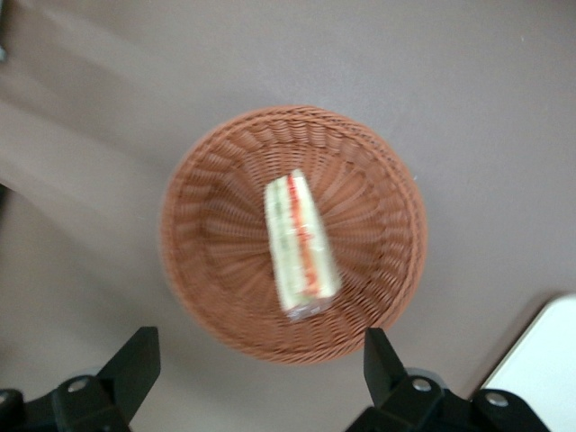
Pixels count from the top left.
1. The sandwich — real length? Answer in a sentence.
It's 15.0 cm long.
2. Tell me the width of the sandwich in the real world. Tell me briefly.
Best guess: 5.6 cm.
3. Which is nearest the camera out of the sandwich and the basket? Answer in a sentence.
That's the sandwich.
